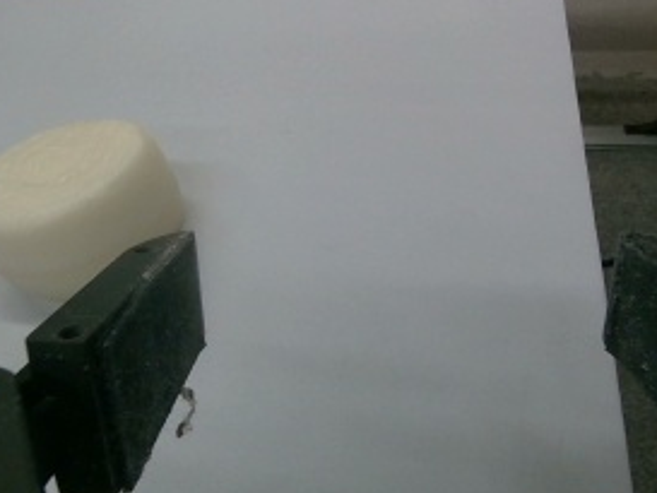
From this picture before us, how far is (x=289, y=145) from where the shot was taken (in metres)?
0.22

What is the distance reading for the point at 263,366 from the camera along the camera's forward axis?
0.14 meters

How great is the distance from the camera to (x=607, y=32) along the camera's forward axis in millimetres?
1502

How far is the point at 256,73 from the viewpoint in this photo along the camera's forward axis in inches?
10.91

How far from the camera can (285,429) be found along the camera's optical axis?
129 millimetres

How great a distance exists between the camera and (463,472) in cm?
11.3

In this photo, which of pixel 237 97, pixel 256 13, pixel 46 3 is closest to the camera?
pixel 237 97

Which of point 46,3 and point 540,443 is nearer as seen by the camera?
point 540,443

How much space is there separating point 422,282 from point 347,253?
0.03 metres

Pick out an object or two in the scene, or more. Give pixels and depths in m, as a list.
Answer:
- soap bar [73,205]: 0.158 m

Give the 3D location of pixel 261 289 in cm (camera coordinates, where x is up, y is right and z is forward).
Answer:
(-1.3, -2.0, 16.3)

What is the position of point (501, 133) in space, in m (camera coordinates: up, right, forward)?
(0.043, 0.066, 0.195)

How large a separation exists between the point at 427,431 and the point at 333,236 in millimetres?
73

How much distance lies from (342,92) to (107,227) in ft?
0.42

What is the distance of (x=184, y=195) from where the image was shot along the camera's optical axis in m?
0.21

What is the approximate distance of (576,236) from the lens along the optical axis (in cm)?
15.2

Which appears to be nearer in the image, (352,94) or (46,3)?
(352,94)

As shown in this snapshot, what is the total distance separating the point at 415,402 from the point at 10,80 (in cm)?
34.1
